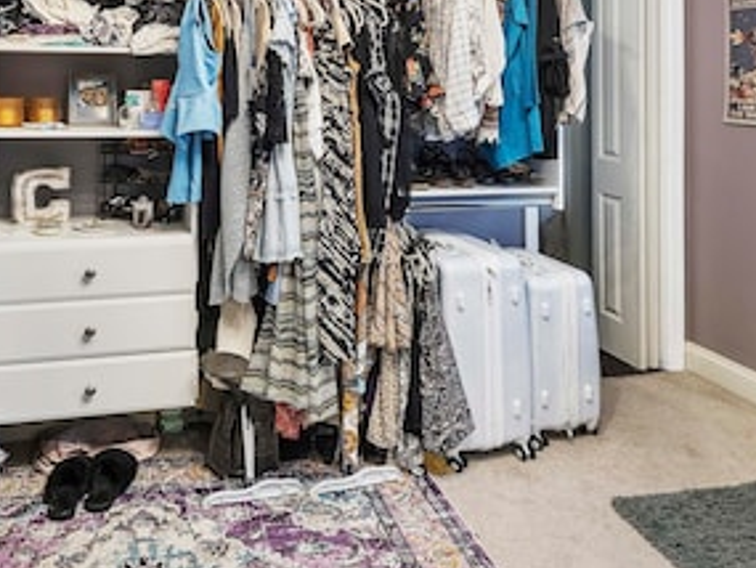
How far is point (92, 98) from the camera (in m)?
3.13
